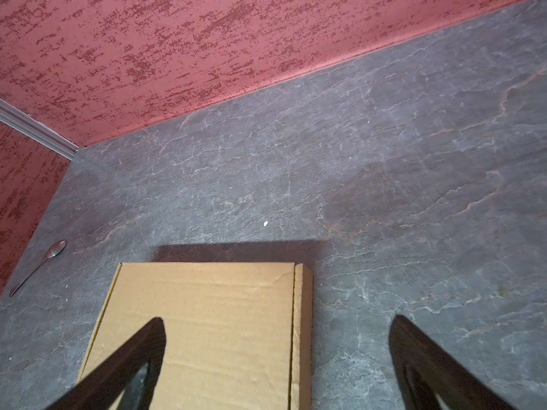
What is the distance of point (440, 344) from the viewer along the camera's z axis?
0.702ft

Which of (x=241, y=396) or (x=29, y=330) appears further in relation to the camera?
(x=29, y=330)

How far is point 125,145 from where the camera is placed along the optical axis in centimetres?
59.6

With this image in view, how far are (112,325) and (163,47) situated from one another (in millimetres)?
451

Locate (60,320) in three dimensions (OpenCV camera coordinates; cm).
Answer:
(-38.6, 19.6, 42.3)

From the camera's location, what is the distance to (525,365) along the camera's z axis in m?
0.189

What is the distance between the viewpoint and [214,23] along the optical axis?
394 mm

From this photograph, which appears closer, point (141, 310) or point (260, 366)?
point (260, 366)

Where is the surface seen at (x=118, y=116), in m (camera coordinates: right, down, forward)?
(-0.414, -0.221, 0.610)

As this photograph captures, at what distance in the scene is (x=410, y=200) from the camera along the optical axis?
27.4 cm

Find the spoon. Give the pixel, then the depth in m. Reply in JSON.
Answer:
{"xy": [56, 248], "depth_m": 0.518}

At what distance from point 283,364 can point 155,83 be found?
1.842ft

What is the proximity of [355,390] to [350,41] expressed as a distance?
1.585 ft

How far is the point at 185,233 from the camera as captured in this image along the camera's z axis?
1.286 feet

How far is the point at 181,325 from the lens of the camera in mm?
265

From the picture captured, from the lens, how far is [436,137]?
291 millimetres

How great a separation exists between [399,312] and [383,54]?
37.0cm

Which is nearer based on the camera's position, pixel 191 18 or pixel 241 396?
pixel 241 396
